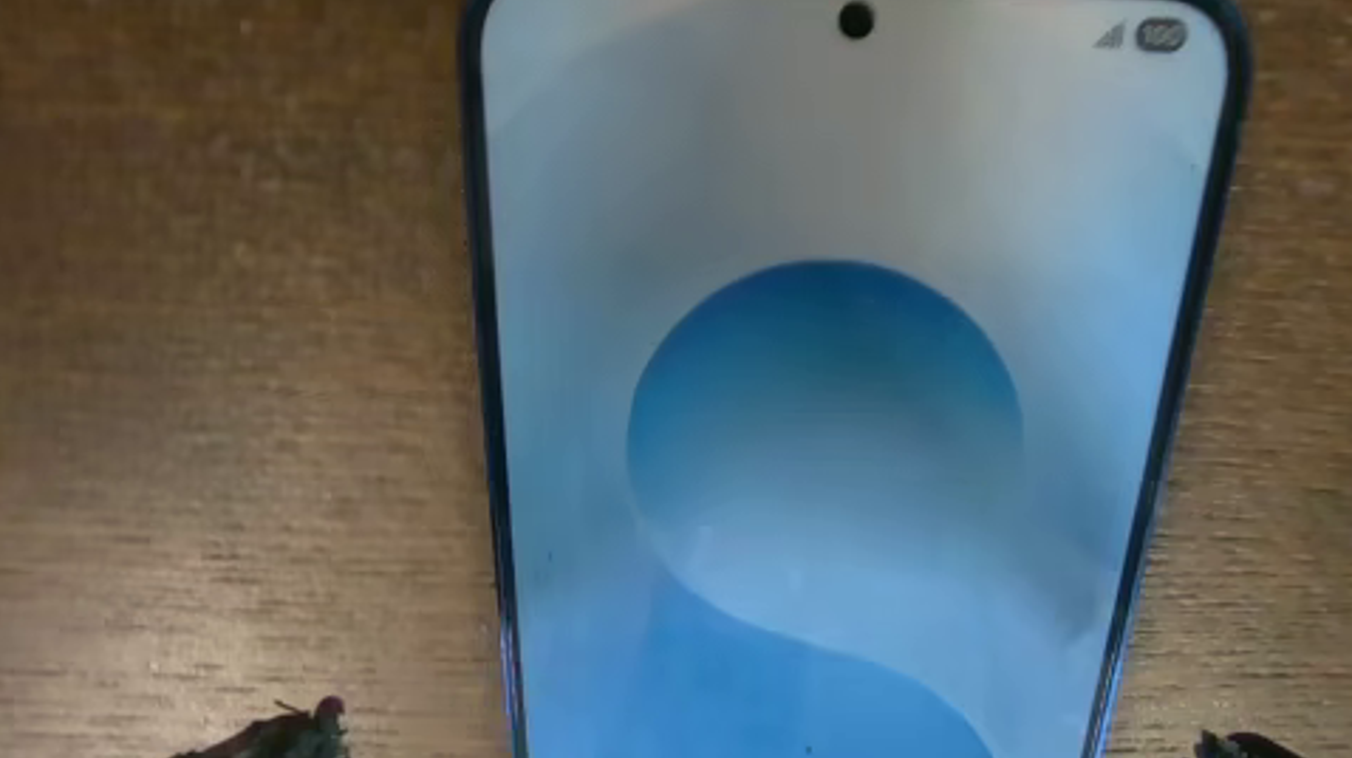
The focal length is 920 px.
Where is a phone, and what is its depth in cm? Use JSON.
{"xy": [849, 179], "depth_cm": 9.5}
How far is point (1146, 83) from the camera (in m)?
0.092
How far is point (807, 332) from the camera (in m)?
0.099
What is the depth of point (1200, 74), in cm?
9.2
